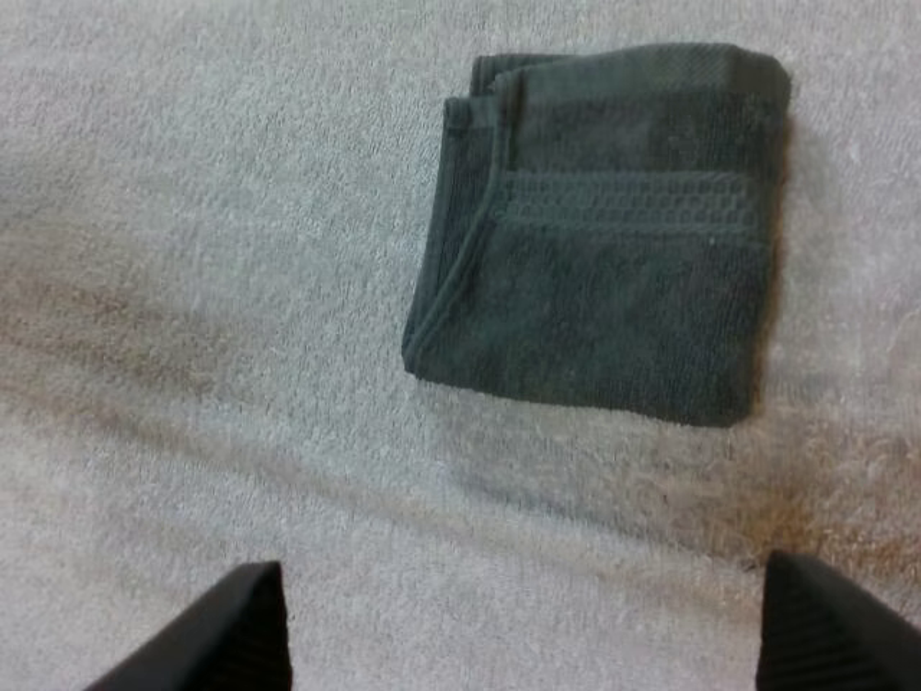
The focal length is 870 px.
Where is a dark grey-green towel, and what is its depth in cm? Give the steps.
Pixel: (596, 272)
Opposite edges: (573, 405), (624, 50)
Size in the image = √((624 - 573)² + (405 - 50)²) = 359 px
True size ≈ 14.9 cm
Distance from the camera = focal length · true size / size in the image = 870 · 14.9 / 359 = 36.1 cm
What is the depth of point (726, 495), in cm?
34.8
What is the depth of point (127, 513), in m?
0.449
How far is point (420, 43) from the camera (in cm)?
42.9
